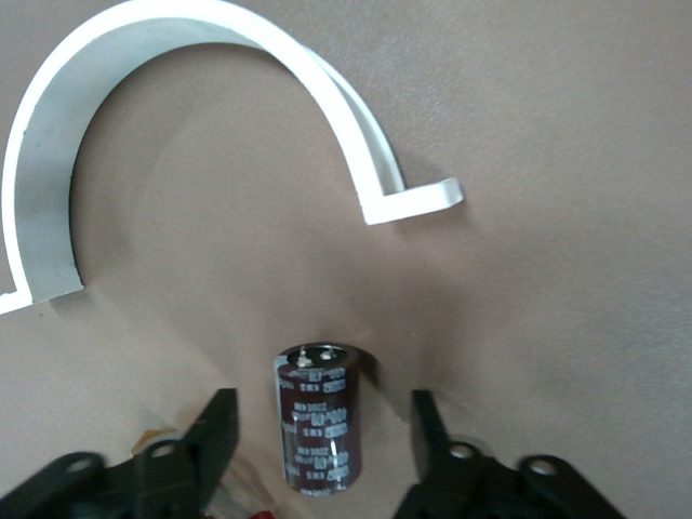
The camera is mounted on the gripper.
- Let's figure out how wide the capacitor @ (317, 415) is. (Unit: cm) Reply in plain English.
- To fit around the capacitor @ (317, 415), the fingers should spread 2.7 centimeters.
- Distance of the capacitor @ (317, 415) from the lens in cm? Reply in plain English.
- From where the picture was taken, the capacitor @ (317, 415) is about 14.0 centimeters away.
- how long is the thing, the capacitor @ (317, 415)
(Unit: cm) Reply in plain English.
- Lengthwise, the capacitor @ (317, 415) comes in at around 5.2 centimeters.
